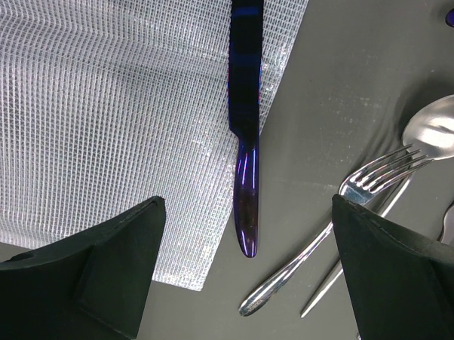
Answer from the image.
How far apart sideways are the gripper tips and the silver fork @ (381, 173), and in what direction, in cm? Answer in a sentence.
It's 9.2 centimeters right.
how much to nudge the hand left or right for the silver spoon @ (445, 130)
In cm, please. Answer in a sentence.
It comes to 11.7 centimeters right.
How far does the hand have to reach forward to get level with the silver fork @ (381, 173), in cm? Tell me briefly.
4.5 centimeters more.
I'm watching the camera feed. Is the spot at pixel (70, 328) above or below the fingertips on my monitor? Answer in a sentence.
The spot at pixel (70, 328) appears below the fingertips in the 2D image.
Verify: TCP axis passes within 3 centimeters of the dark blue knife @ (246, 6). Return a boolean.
False
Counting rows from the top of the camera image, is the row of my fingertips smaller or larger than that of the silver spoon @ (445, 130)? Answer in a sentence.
The row number is larger for the fingertips.
